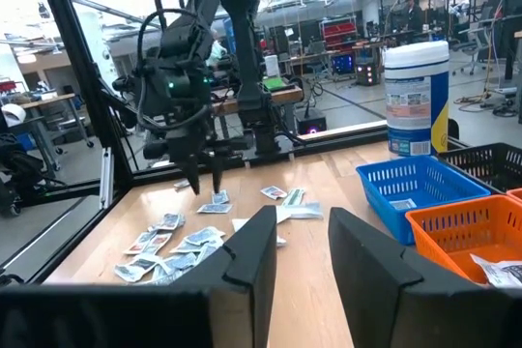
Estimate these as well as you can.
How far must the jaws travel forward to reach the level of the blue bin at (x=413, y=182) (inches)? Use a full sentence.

The forward distance from the fingertips along the gripper's pointing direction to the blue bin at (x=413, y=182) is 14.4in.

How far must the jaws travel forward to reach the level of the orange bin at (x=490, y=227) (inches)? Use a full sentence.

The forward distance from the fingertips along the gripper's pointing direction to the orange bin at (x=490, y=227) is 8.5in.

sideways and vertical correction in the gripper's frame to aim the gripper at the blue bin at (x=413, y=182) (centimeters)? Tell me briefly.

Move the gripper 20.8cm to the right and 12.9cm down.

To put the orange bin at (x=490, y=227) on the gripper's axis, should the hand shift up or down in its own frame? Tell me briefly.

It's down in the gripper's frame.

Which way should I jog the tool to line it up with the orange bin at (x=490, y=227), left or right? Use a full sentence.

To reach the orange bin at (x=490, y=227), the hand has to go right.

